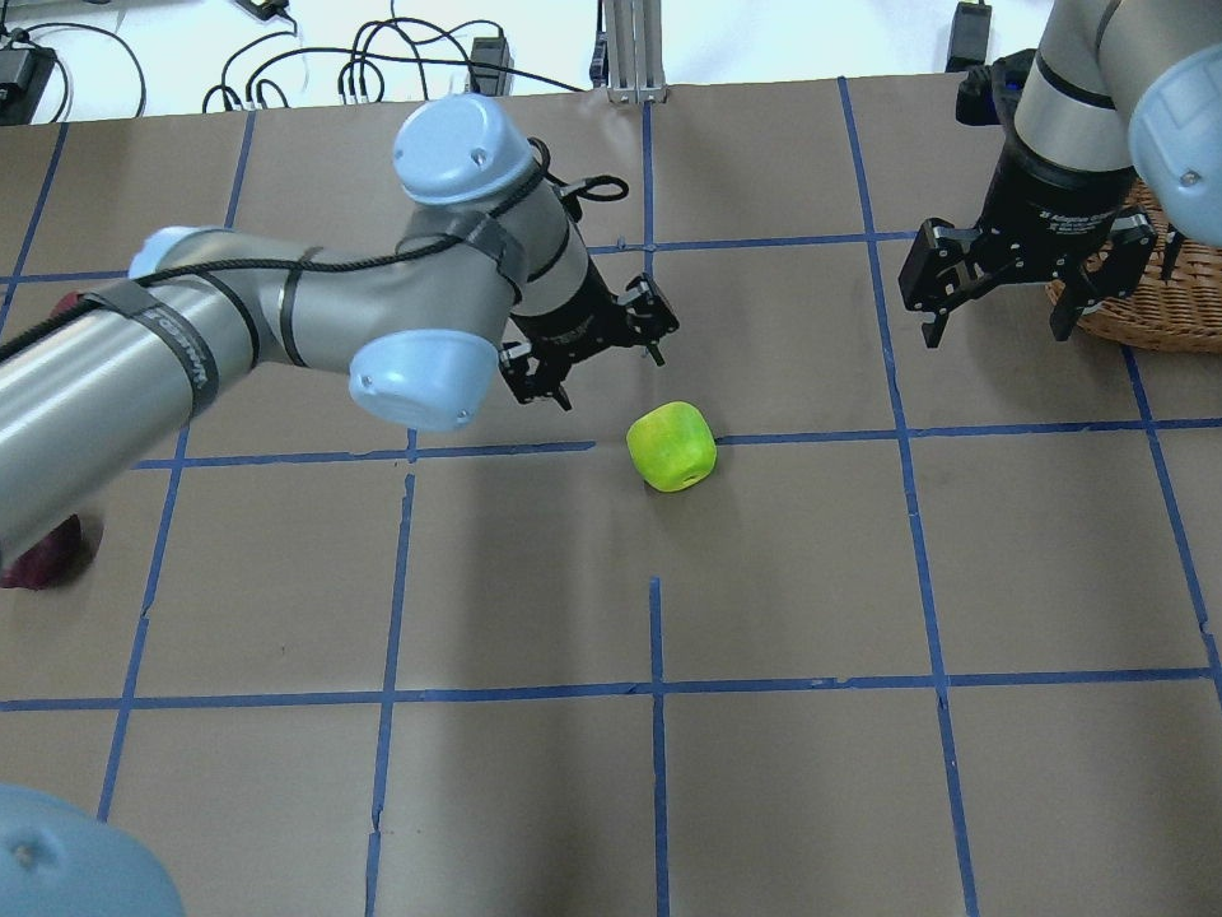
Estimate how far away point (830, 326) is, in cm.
92.7
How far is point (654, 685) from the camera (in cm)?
78.7
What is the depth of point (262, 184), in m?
1.05
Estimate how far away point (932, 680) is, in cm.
77.6
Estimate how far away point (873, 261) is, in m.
0.96
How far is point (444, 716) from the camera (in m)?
0.78
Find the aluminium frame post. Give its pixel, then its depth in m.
(635, 66), 1.021 m
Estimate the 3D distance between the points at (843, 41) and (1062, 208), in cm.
82.2
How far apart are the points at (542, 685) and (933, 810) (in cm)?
34.5
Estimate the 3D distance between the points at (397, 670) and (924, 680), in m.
0.47
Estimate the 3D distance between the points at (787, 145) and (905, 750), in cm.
67.2
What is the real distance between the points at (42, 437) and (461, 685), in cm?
48.1
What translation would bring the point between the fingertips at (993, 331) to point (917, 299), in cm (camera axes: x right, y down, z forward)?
-7.1, -1.4, -4.9
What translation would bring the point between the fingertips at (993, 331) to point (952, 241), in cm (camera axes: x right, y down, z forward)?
-5.9, -4.5, -8.3
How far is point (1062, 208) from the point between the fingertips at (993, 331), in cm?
15.4
